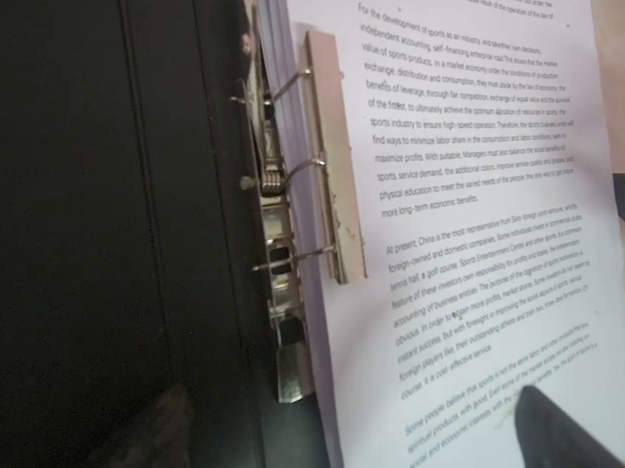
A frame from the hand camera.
1. How far does the surface at x=331, y=236 lie from the point of view of this shot?
[A] 2.1 inches [B] 1.1 inches [C] 4.2 inches
C
2. From the camera, how far is the surface at x=1, y=347?
[A] 1.6 inches [B] 7.4 inches [C] 3.5 inches
C
3. Camera distance of the surface at x=226, y=196?
[A] 1.8 inches [B] 2.7 inches [C] 1.1 inches [D] 4.2 inches
D
4. quick q: the surface at x=270, y=259 farther from cam than the surface at x=539, y=61?
[A] No [B] Yes
A
5. I need the actual distance from the surface at x=214, y=198 to the surface at x=270, y=259, not the on-screen one.
[A] 5.5 inches [B] 1.7 inches [C] 0.9 inches [D] 3.1 inches
C
6. Straight-line distance, the surface at x=539, y=61 to the surface at x=1, y=347?
[A] 13.9 inches [B] 9.4 inches [C] 6.3 inches [D] 20.5 inches
B
7. What's the range from the camera to the surface at x=374, y=138?
[A] 31.1 inches [B] 4.9 inches [C] 16.8 inches [D] 9.0 inches
B
